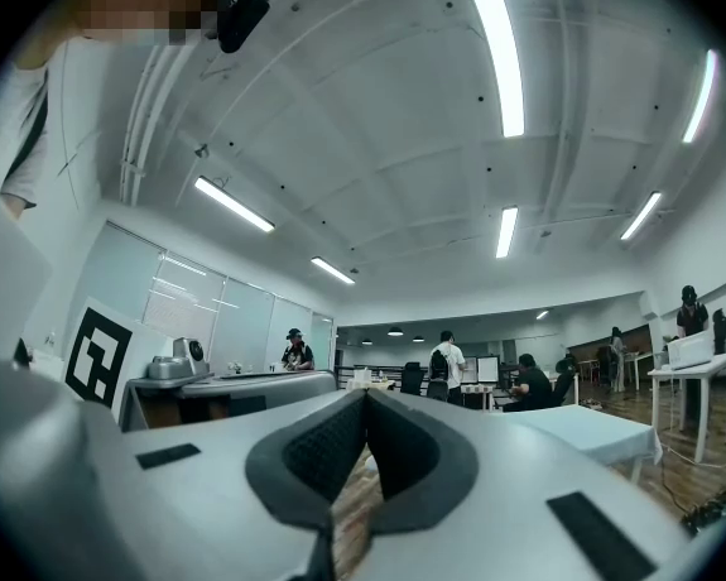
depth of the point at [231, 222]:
3.3 meters.
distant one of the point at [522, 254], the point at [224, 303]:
The point at [522, 254].
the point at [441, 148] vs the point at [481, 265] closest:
The point at [441, 148].
